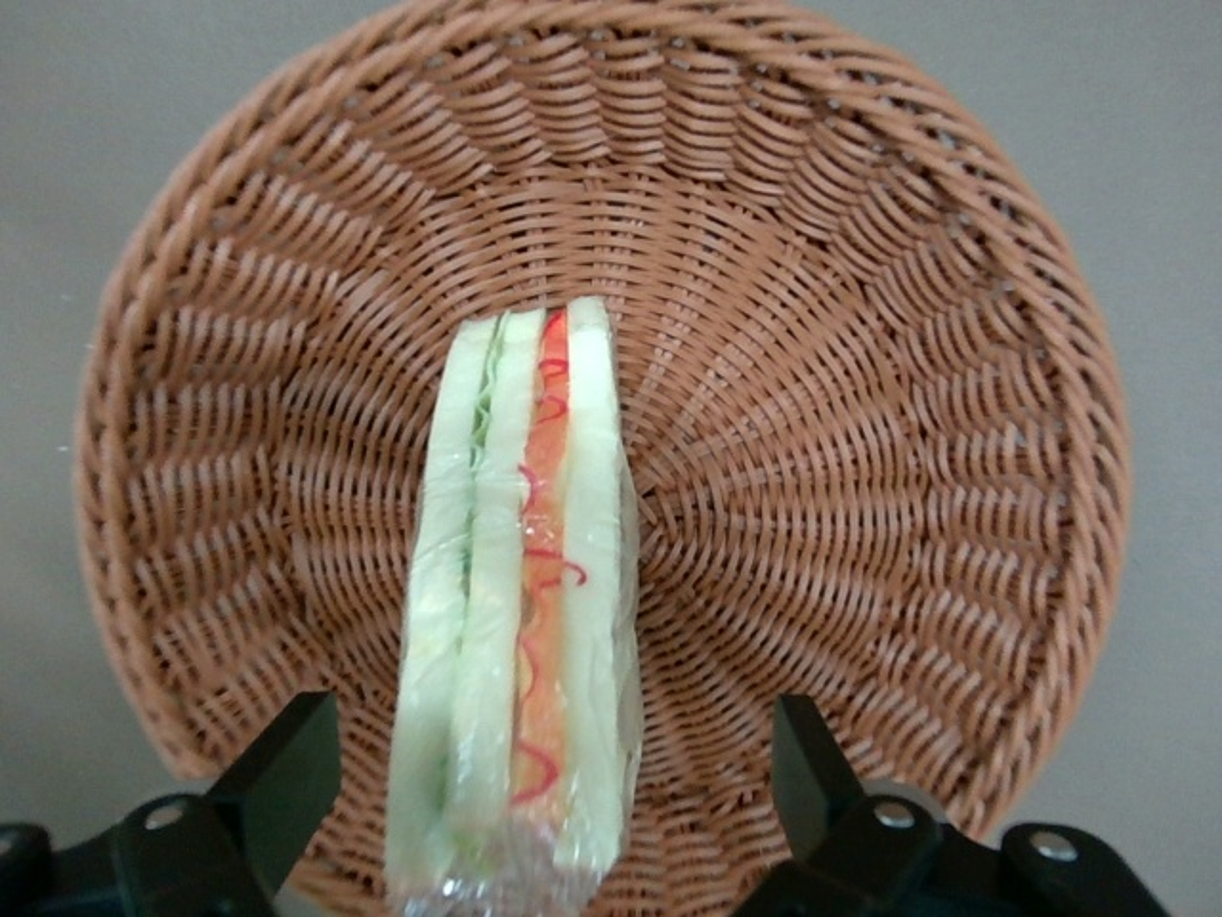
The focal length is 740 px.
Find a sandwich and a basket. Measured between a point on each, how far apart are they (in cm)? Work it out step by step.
Sandwich: at (518, 633), depth ≈ 16.2 cm
Basket: at (860, 383), depth ≈ 23.7 cm
Difference across the image ≈ 11.8 cm
Depth difference = 23.7 - 16.2 = 7.5 cm
Total distance = √(difference across the image² + depth difference²) = √(11.8² + 7.5²) = 14.0 cm
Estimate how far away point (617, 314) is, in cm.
23.7
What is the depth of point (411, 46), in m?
0.18
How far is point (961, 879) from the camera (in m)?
0.10
